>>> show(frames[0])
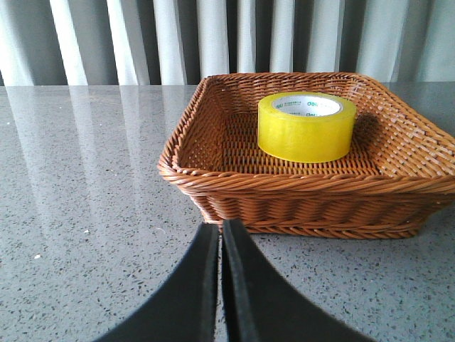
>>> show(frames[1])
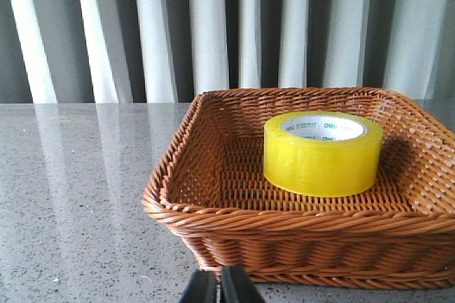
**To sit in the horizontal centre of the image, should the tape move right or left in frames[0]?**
left

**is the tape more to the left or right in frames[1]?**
right

